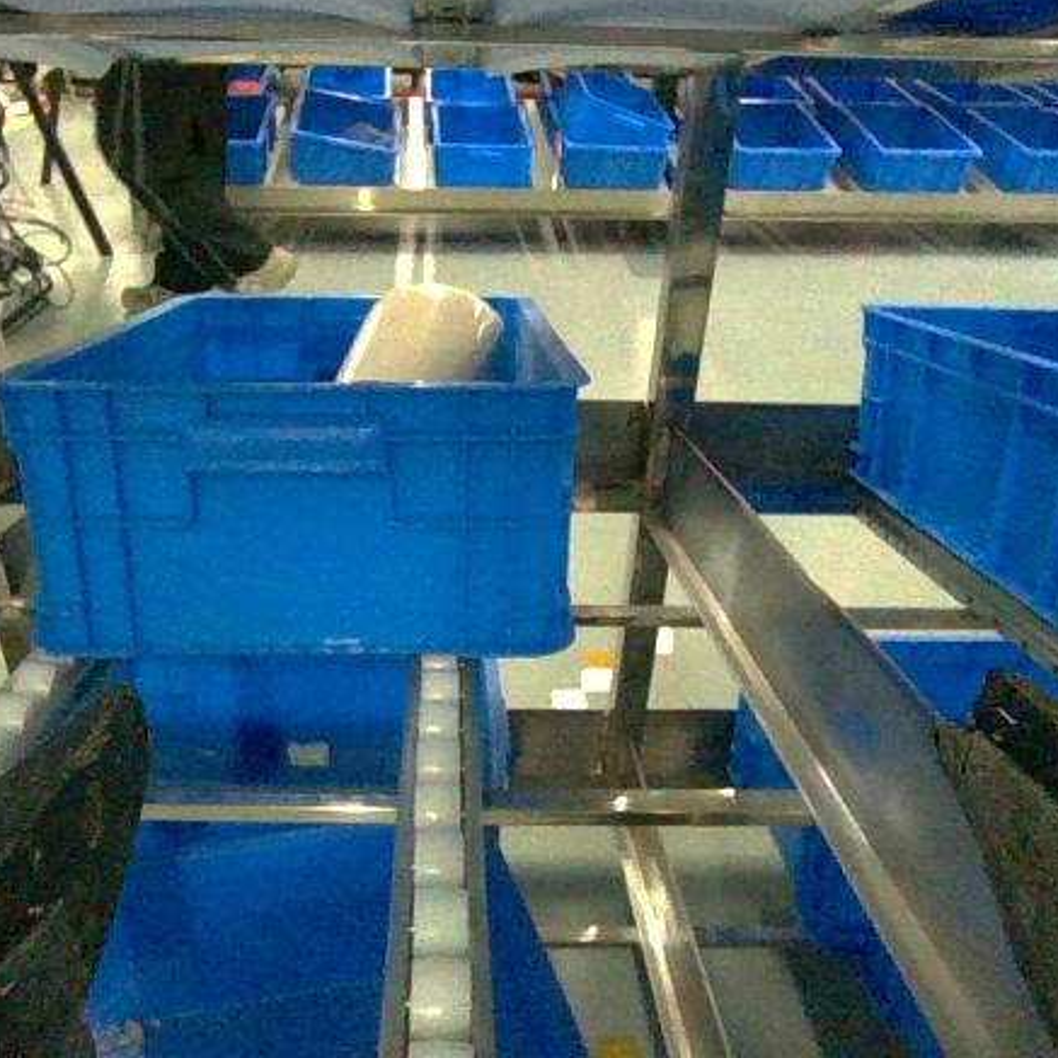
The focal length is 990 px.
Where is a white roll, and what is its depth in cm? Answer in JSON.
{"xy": [422, 335], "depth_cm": 81.0}
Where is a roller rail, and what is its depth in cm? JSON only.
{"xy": [441, 865], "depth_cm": 43.2}
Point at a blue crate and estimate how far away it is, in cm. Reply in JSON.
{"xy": [282, 480], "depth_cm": 53.0}
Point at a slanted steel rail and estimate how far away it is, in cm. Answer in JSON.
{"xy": [819, 696], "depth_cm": 53.0}
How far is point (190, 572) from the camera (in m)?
0.549
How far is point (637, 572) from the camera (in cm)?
101.1
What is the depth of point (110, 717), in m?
0.091
